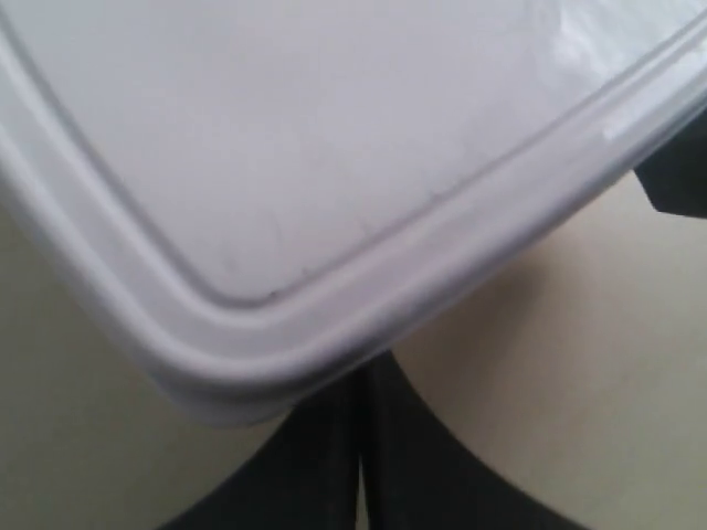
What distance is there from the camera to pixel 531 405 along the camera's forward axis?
15.7 cm

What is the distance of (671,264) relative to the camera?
6.95 inches

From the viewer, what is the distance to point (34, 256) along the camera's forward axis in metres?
0.144

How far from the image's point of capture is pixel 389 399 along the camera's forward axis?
91mm

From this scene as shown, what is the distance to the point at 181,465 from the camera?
13.7cm

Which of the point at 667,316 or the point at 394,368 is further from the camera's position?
the point at 667,316

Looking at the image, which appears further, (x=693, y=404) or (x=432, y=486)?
(x=693, y=404)

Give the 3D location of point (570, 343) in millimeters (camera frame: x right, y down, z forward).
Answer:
(65, 31, 164)

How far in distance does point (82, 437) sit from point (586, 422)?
0.135 meters

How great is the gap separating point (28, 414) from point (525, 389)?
0.131m

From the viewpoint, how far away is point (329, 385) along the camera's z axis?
0.307ft

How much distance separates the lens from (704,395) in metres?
0.166

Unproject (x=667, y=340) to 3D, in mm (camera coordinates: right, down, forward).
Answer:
(97, 31, 169)

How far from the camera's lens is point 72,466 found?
0.132m

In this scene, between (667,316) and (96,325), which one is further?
(667,316)

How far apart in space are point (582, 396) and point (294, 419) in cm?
10.8

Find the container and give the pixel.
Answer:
(331, 144)

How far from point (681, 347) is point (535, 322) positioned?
47 millimetres
